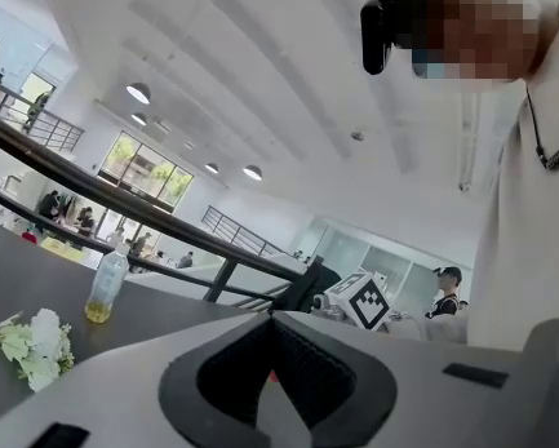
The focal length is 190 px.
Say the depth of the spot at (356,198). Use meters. 4.21 m
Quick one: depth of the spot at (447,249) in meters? 2.67 m
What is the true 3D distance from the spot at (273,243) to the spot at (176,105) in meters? 5.09 m
